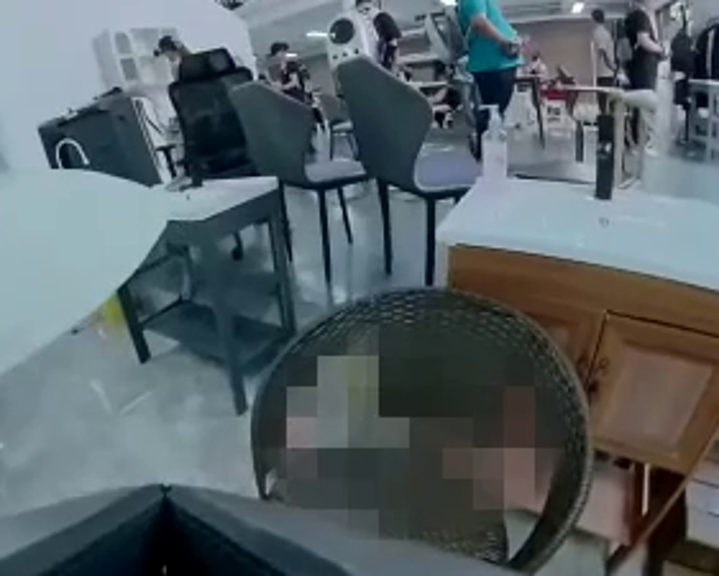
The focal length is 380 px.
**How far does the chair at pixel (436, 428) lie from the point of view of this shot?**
It's roughly 79.7 cm from the lens.

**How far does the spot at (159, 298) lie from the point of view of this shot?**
It's roughly 192.1 cm from the lens.

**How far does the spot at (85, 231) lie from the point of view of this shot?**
It's roughly 19.3 cm from the lens.

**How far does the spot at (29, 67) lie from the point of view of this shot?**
It's roughly 206.8 cm from the lens.

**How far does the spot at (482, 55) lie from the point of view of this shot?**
It's roughly 287.0 cm from the lens.

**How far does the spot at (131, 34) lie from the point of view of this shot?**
It's roughly 325.4 cm from the lens.

